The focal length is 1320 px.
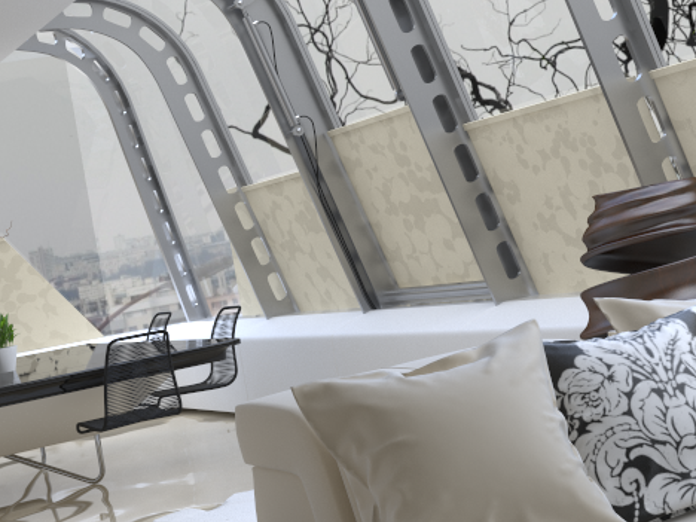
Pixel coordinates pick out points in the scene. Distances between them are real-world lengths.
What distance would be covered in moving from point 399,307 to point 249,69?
2020 mm

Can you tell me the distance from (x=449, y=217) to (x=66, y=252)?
4747mm

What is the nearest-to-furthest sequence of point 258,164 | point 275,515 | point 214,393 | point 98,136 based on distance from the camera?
1. point 275,515
2. point 258,164
3. point 214,393
4. point 98,136

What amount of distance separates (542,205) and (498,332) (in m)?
0.71

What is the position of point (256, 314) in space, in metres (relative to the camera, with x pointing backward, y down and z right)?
(-10.79, 0.43, -0.74)

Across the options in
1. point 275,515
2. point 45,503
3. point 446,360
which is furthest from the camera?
point 45,503

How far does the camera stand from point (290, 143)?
846cm

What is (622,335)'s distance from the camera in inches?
124

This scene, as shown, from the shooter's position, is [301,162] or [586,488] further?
[301,162]

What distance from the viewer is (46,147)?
11132 millimetres

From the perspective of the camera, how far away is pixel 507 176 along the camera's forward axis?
707 centimetres

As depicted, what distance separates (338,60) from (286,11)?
21.3 inches

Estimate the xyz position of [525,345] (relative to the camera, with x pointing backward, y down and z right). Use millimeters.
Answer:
(-3006, 193, 406)

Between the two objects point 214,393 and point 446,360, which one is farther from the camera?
point 214,393

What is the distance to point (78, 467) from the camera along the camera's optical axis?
9025 mm

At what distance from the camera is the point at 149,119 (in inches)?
432

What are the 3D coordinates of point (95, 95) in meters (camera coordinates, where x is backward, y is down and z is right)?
(-11.12, -1.39, -2.11)

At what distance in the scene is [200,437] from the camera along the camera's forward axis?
9454 mm

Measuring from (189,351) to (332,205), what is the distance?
1.61 metres

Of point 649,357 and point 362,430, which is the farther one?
point 649,357

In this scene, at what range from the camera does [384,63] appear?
715cm

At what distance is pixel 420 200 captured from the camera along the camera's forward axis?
792 cm

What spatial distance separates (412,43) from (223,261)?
169 inches
